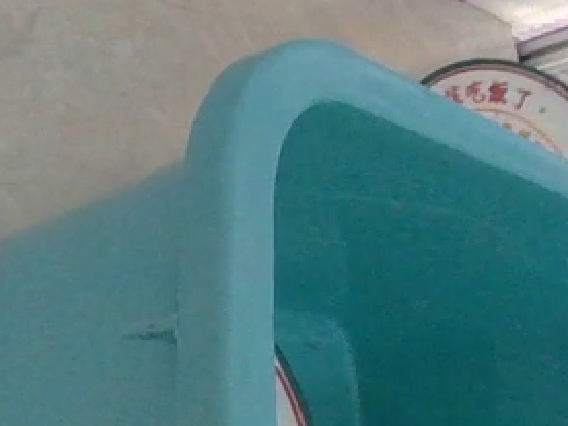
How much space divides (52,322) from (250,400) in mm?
71

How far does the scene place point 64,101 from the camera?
0.352 metres

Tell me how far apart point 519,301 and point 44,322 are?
27.5cm

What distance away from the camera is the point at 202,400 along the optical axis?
139mm

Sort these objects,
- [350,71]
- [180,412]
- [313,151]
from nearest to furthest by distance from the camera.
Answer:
[180,412], [350,71], [313,151]

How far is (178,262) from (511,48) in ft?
2.317

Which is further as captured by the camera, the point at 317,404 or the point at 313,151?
the point at 317,404

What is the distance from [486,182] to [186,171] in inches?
5.11

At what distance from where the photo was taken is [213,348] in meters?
0.140

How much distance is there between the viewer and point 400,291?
0.419 metres

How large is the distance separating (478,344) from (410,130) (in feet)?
0.827

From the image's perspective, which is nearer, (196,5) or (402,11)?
(196,5)

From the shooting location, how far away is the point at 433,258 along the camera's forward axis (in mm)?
366

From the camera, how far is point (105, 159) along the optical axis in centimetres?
36.6

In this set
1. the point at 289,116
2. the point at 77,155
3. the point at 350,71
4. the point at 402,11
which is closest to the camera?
the point at 289,116

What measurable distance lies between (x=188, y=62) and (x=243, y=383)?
309 mm

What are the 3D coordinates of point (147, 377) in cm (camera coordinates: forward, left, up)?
(15.8, 2.7, -3.2)

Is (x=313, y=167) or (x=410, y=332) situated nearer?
(x=313, y=167)

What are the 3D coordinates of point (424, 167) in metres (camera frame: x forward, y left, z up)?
(0.238, -0.039, 0.013)

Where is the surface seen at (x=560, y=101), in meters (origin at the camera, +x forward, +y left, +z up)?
(0.531, -0.169, 0.069)

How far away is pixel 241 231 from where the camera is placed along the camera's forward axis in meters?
0.148

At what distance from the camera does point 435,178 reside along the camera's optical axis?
0.248m

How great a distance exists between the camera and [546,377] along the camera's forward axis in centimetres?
42.3
